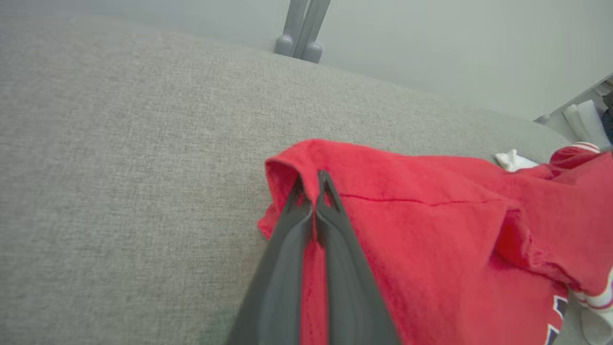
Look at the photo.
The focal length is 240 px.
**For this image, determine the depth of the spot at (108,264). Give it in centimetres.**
11 cm

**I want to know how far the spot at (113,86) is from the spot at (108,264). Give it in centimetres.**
12 cm

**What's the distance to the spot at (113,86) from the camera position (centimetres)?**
16 cm

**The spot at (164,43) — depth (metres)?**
0.20 m

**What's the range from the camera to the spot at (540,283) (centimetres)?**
17 cm

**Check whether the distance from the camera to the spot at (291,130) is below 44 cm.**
yes

